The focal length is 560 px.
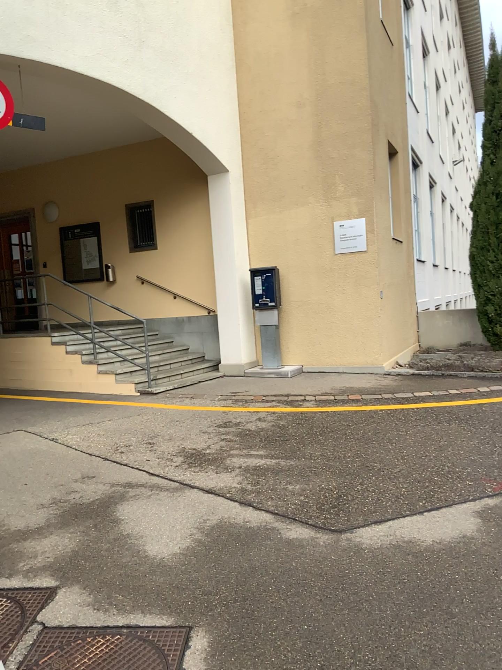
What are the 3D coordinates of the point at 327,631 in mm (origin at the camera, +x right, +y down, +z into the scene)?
(336, 1323, 2430)

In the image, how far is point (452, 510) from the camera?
360 cm

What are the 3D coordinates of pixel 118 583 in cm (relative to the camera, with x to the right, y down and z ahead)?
(-69, 133, 289)

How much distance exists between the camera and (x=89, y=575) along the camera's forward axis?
2.98 metres

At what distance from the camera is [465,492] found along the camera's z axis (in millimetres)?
3836

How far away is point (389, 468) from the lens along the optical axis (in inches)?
170

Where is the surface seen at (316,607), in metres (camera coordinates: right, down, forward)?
(0.31, 1.31, 2.60)

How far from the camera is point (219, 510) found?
148 inches

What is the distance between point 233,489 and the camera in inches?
161

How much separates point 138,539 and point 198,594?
761mm

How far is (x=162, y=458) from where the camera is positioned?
15.9 feet

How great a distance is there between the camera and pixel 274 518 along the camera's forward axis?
3.61 meters

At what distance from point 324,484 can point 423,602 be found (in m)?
1.54

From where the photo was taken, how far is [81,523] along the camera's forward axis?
3639 millimetres
